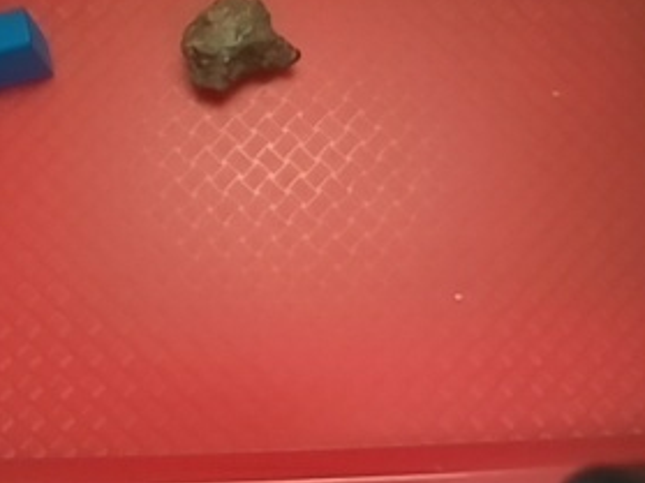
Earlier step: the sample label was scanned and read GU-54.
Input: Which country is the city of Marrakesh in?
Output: Marrakesh is in Morocco.
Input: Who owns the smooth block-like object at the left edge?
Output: Can't tell from the photo
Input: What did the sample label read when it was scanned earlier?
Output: GU-54
Input: What is the depth value of the tray at [267, 347], in mm?
Output: 279 millimetres
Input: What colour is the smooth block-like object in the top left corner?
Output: Blue
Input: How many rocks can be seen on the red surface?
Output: There is one rock.
